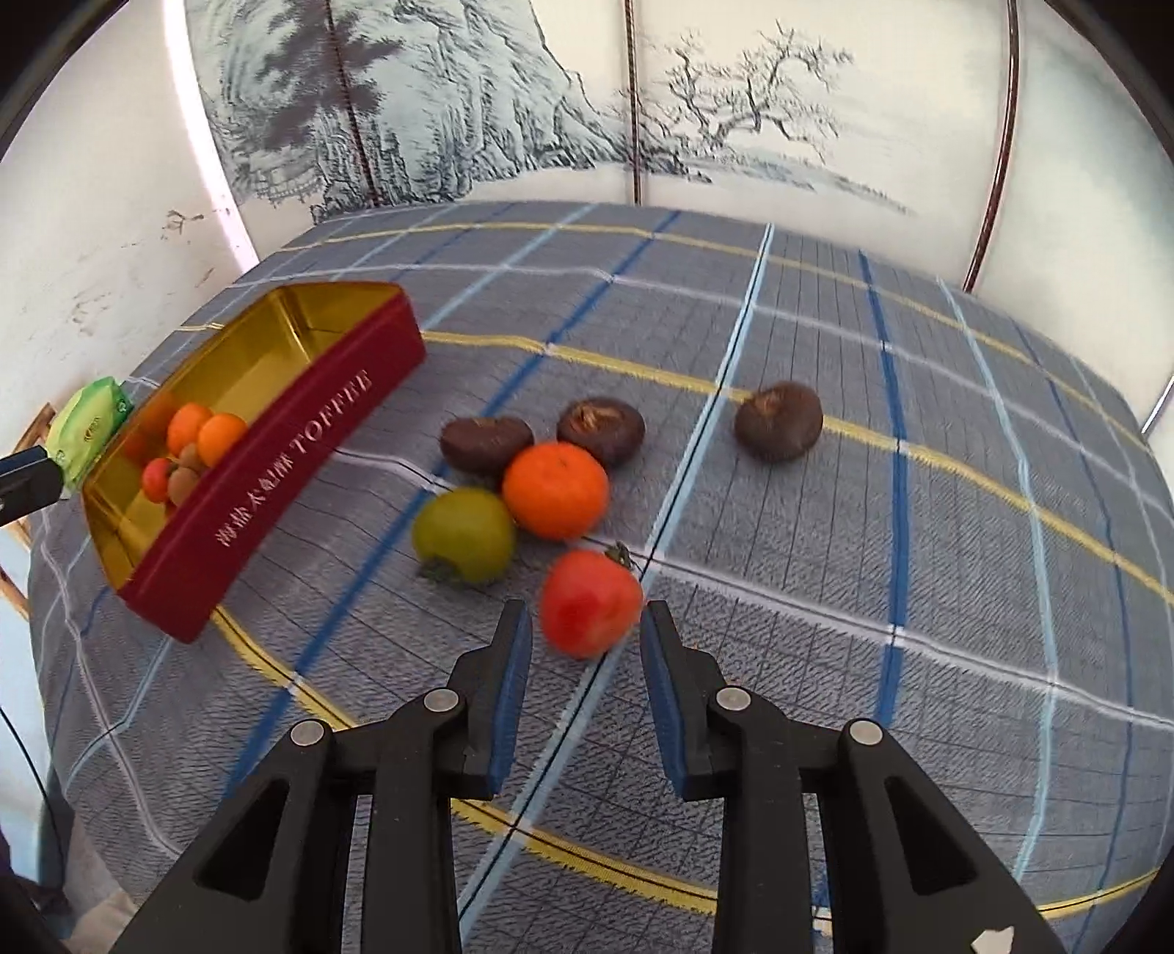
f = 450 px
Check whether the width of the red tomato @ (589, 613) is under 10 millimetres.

No

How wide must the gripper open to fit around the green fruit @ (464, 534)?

The green fruit @ (464, 534): about 3.7 centimetres.

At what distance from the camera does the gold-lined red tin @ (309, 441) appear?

That's 20.0 centimetres.

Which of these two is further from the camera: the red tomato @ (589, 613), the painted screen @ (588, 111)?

I think the painted screen.

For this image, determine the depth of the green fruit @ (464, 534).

Around 14.6 centimetres.

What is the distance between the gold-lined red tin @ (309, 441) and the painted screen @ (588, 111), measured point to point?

It's about 58.6 centimetres.

